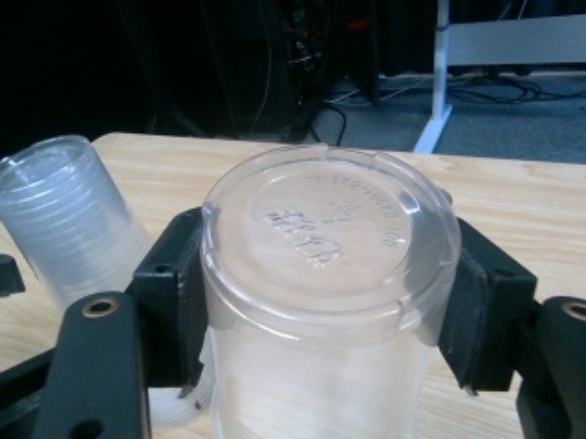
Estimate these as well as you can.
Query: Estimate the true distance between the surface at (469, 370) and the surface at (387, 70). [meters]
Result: 2.318 m.
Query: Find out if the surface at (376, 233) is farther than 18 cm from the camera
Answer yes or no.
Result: No.
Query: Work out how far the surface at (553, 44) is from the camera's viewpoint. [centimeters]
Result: 138.9 cm.
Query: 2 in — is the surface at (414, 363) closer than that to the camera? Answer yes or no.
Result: No.
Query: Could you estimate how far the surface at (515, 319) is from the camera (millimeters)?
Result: 73 mm.
